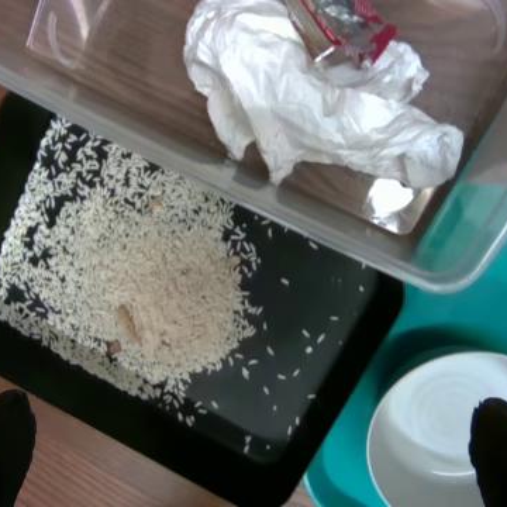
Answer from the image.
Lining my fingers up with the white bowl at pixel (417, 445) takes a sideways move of 4 inches right.
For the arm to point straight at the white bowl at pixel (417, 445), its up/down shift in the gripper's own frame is 7 inches down.
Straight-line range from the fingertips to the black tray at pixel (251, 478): 10 inches.
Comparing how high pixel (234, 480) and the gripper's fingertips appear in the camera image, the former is lower.
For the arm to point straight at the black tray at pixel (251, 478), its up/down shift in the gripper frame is 8 inches down.
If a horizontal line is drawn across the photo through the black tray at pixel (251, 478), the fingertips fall above it.
